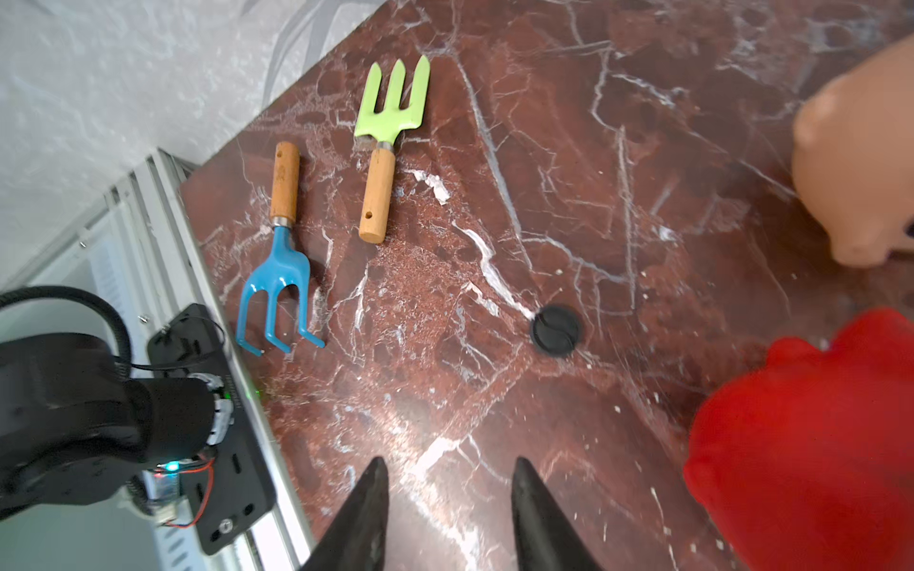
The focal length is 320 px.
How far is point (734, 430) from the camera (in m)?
0.15
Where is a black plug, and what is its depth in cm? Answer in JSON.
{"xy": [555, 330], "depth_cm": 23.6}
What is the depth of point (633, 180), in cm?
25.0
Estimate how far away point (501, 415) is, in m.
0.24
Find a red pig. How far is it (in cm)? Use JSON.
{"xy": [800, 436], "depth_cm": 12.8}
